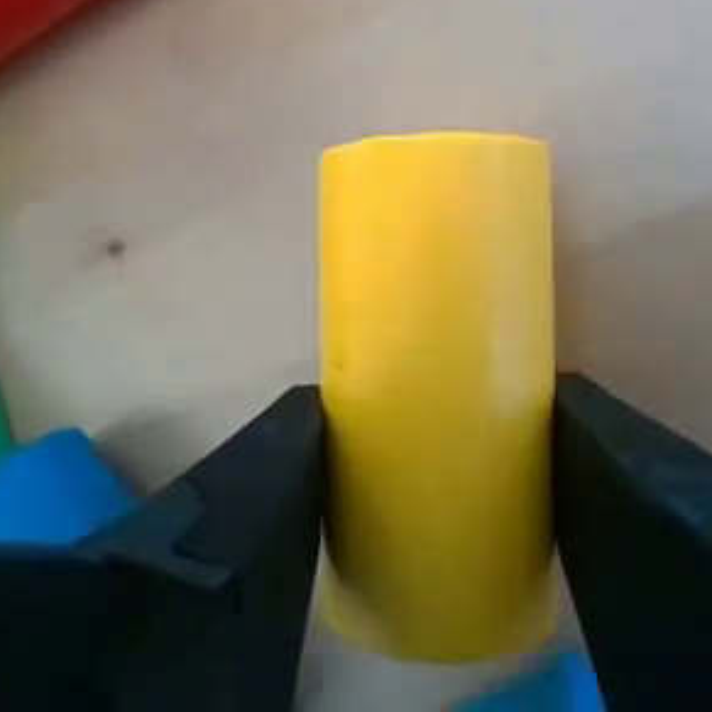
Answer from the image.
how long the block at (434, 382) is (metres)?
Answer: 0.062
